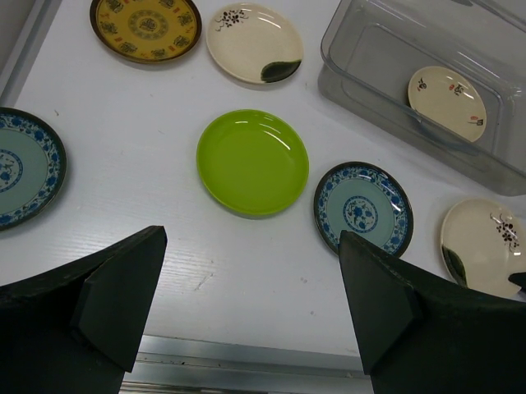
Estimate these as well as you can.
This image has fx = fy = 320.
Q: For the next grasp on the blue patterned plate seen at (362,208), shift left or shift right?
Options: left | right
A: right
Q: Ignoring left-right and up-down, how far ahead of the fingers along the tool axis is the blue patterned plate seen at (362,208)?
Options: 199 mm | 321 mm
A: 199 mm
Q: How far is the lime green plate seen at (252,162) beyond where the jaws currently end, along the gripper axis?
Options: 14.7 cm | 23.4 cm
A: 23.4 cm
